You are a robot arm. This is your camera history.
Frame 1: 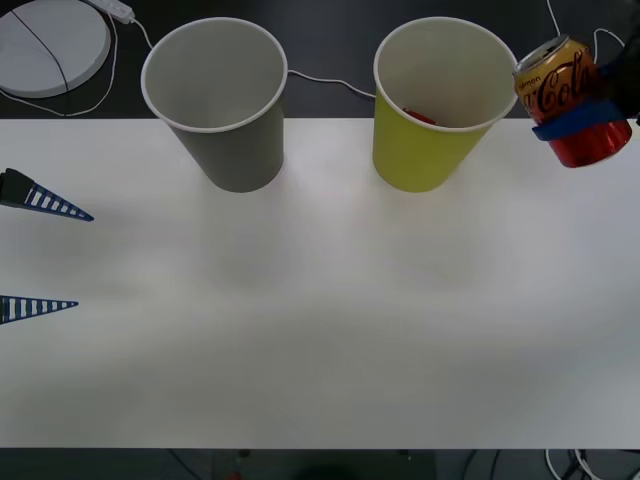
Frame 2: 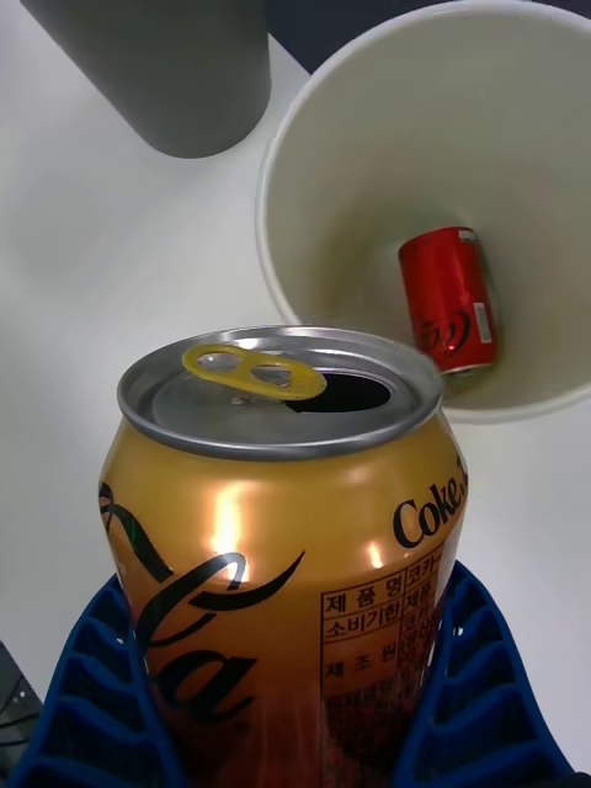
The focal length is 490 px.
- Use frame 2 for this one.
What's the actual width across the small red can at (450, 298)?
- 6.3 cm
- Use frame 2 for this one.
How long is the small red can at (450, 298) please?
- 11.6 cm
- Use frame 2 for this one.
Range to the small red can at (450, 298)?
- 39.3 cm
